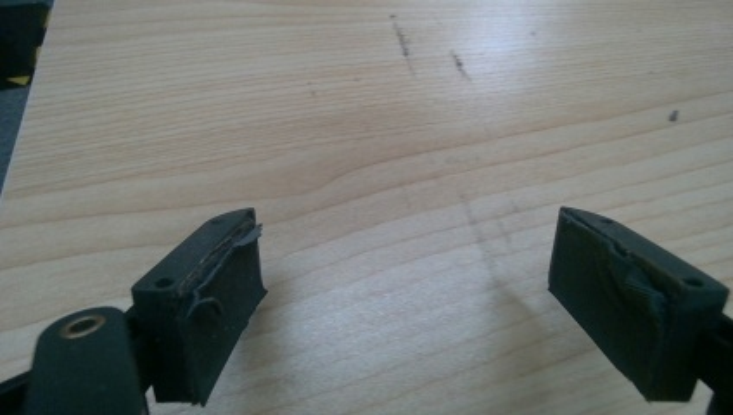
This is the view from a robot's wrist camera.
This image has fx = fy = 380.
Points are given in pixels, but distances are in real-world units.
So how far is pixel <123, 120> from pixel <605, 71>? 0.201 m.
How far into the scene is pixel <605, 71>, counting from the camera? 0.164 m.
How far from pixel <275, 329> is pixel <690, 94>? 0.191 m.
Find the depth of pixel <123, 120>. 0.141 m.
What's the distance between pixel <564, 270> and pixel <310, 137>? 0.095 m.
